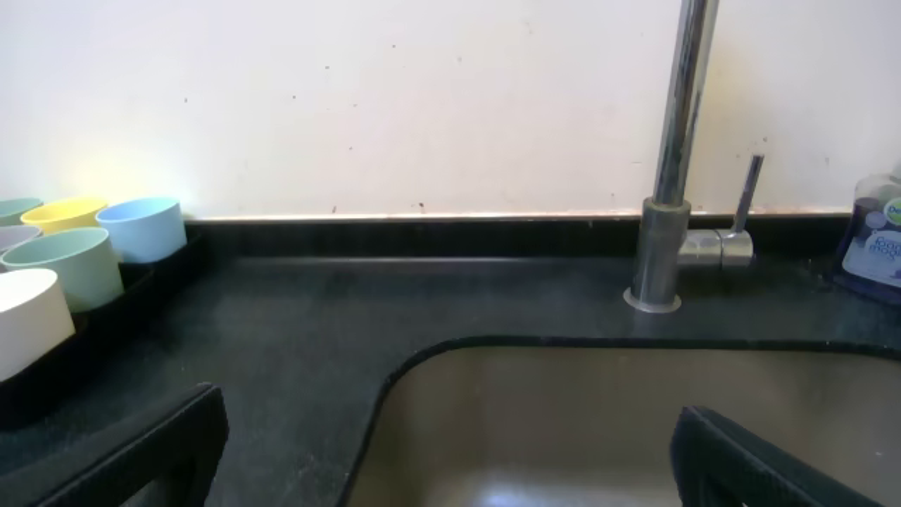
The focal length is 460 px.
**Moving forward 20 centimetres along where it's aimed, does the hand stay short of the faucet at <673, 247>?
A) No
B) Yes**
B)

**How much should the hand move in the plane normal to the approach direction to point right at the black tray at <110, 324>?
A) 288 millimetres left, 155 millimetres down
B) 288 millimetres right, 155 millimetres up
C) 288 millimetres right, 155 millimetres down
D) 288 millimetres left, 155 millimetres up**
A)

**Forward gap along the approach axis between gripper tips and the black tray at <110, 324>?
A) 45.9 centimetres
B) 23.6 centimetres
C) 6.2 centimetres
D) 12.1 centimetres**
B)

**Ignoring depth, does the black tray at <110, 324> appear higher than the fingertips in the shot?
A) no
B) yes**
B)

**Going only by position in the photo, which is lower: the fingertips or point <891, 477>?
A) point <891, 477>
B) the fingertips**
A)

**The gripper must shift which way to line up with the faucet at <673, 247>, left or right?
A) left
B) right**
B)

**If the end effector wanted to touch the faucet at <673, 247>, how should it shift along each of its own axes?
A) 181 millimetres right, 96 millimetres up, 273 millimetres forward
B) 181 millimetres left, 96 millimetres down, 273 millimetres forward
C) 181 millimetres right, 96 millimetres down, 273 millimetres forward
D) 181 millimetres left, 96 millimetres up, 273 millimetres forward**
C)

